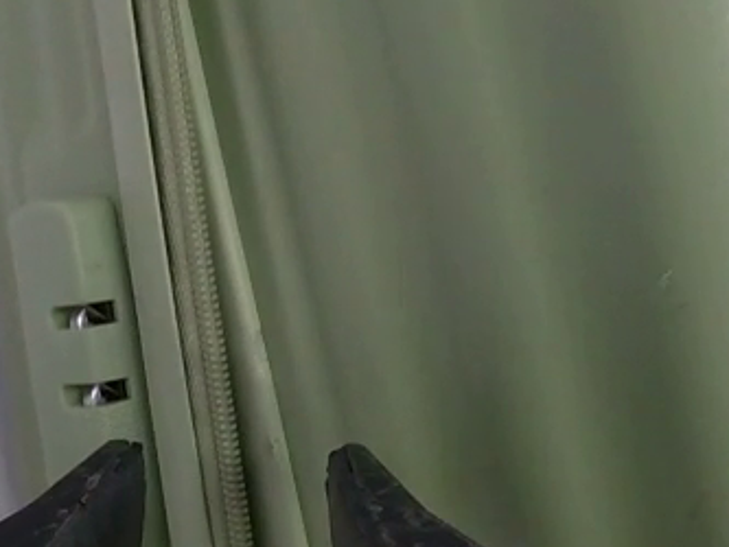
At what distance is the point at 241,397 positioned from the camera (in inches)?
6.21

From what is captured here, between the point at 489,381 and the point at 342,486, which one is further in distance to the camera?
the point at 489,381

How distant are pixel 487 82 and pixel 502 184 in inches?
0.77

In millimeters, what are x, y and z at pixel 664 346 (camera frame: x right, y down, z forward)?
(54, 14, 162)

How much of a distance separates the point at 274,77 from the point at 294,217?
2.8cm

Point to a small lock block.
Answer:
(79, 316)

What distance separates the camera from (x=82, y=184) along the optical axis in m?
0.177

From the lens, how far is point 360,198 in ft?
0.549

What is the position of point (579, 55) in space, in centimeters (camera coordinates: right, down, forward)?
(3.9, -3.9, 16.5)

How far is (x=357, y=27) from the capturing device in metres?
0.169

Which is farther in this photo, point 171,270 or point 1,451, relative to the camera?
point 1,451

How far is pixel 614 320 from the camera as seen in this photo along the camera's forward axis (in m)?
0.163

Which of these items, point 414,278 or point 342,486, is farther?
point 414,278

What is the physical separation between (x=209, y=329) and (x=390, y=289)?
0.117ft

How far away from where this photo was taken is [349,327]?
0.166 metres

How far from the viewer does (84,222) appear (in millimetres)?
166

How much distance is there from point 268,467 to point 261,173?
2.22 inches

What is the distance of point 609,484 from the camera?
161mm
